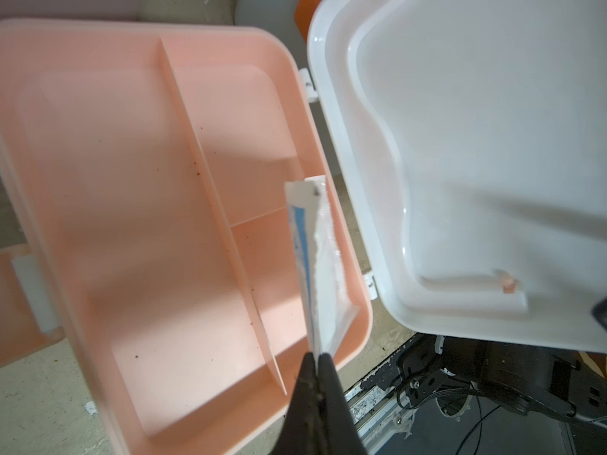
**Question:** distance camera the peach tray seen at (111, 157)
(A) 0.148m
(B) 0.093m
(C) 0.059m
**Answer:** (A)

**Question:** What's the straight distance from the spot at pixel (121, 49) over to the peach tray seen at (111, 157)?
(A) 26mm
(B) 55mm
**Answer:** (B)

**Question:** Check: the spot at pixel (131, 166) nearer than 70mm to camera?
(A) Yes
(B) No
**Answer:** (B)

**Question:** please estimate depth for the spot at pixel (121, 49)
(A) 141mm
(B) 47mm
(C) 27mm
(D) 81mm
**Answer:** (A)

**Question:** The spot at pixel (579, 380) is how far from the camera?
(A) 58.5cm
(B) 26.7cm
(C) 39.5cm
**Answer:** (B)

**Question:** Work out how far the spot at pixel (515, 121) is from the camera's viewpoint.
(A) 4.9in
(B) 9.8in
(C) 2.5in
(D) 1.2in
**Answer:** (A)

